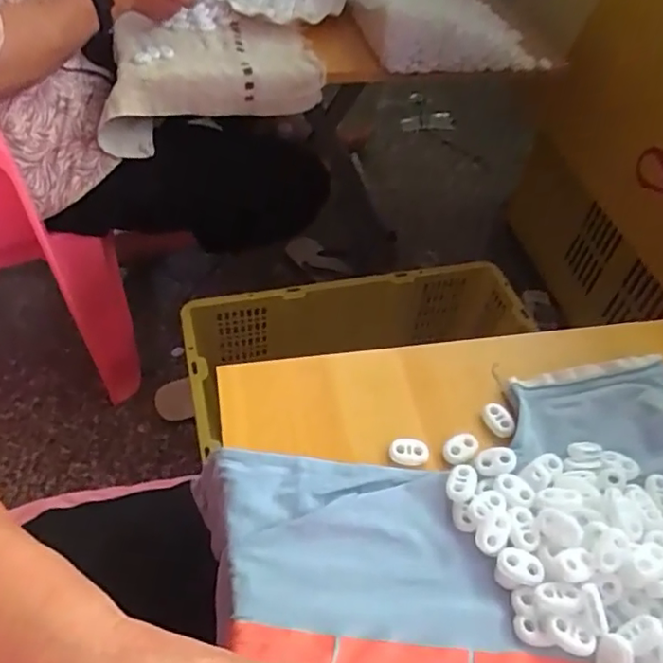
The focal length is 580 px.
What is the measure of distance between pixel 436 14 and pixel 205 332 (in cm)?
49.9

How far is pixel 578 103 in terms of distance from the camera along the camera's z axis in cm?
113.7

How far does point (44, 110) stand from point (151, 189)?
17.8 centimetres

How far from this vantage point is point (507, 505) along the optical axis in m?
0.308

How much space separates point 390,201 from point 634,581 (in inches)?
53.35

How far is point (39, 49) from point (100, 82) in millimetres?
214

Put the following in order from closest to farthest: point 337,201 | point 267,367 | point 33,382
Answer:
point 267,367
point 33,382
point 337,201

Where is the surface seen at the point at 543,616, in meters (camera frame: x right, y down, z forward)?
(0.101, 0.136, 0.277)

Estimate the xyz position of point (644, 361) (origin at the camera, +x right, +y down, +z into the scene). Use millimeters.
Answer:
(209, 20, 386)

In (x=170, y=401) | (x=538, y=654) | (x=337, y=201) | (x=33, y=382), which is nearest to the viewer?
(x=538, y=654)

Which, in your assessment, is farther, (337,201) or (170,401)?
(337,201)

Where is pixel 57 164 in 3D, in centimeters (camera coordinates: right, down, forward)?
(-32.8, -20.0, 69.2)

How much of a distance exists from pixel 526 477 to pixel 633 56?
3.158 feet

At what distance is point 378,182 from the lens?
154.3cm

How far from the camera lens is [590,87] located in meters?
1.078

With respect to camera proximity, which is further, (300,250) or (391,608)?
(300,250)

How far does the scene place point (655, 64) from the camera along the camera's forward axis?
101.0 centimetres

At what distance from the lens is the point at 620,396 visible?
366mm

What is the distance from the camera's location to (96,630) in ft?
0.620

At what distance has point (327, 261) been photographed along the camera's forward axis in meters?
1.211

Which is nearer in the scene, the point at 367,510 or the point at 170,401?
the point at 367,510

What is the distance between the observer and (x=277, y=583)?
28.5 cm

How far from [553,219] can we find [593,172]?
5.61 inches
